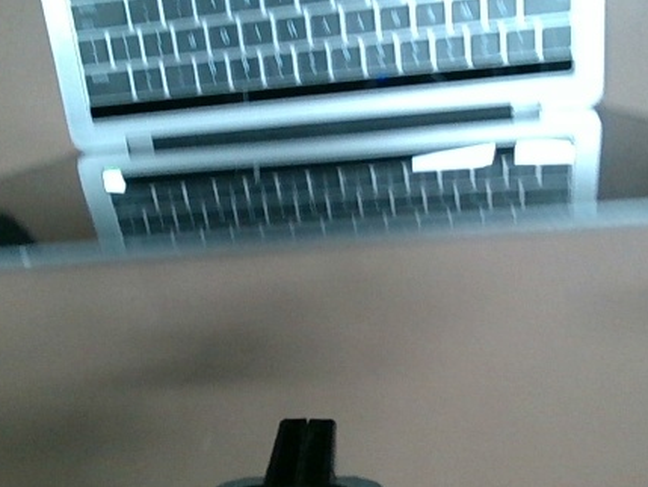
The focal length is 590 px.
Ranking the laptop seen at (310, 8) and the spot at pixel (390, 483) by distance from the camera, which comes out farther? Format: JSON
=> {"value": "spot at pixel (390, 483)"}
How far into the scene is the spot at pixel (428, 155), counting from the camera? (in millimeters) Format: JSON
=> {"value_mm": 326}
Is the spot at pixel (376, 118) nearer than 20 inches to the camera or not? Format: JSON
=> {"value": true}
